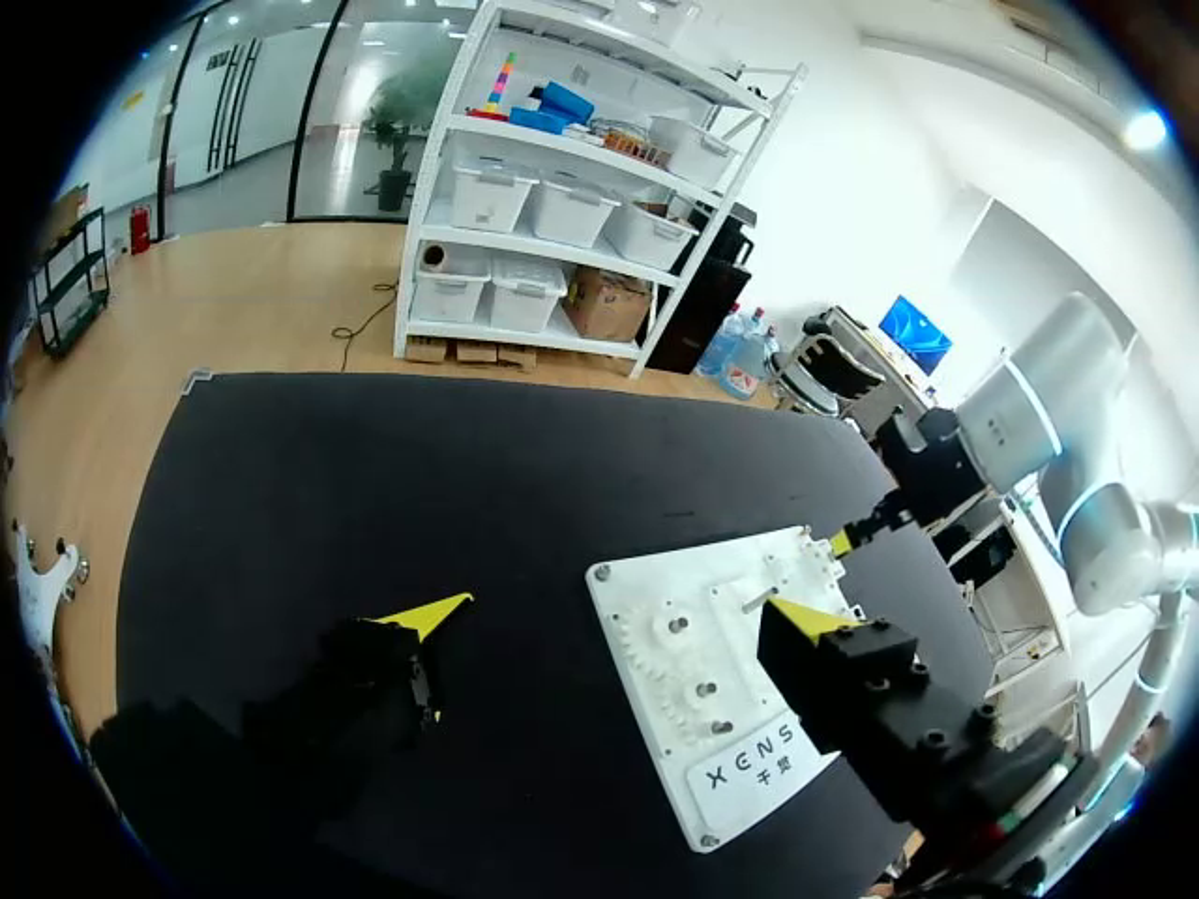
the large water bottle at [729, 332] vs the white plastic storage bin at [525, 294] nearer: white plastic storage bin
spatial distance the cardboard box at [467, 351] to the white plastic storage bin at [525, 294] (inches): 13
